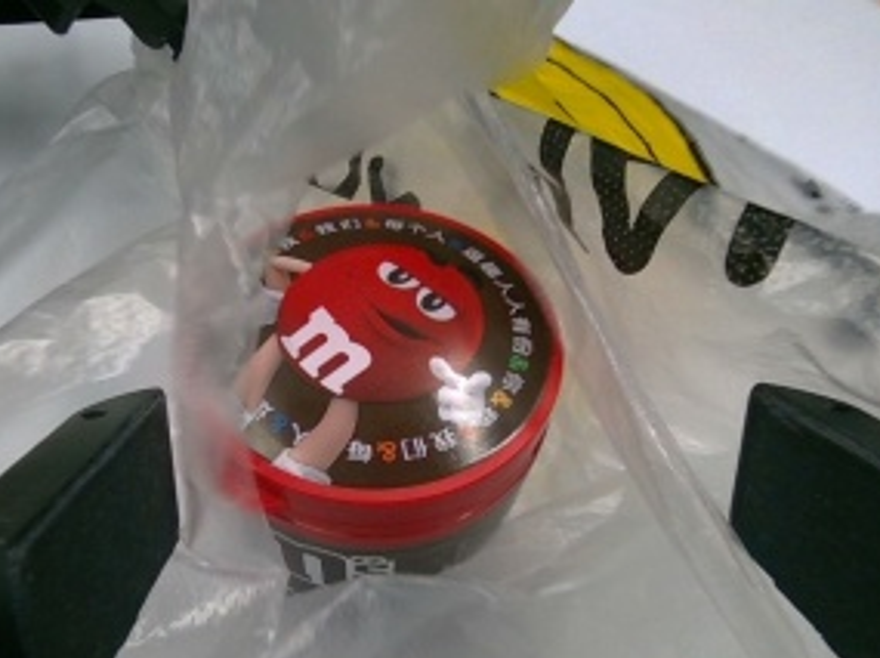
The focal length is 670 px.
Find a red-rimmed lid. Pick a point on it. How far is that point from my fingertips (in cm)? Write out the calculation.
Where the fingertips would meet: at (447, 409), depth ≈ 11.2 cm
Red-rimmed lid: at (406, 362), depth ≈ 10.7 cm
Ahead = object depth - fingertip depth = 10.7 - 11.2 = -0.5 cm
Right of the fingertips ≈ -0.7 cm
Down from the fingertips ≈ -0.8 cm
Distance = √(ahead² + right² + down²) = √((-0.5)² + (-0.7)² + (-0.8)²) = 1.2 cm
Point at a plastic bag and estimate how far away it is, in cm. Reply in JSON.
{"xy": [606, 628], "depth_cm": 16.0}
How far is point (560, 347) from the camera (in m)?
0.115
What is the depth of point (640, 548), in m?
0.171
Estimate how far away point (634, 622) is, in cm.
16.1
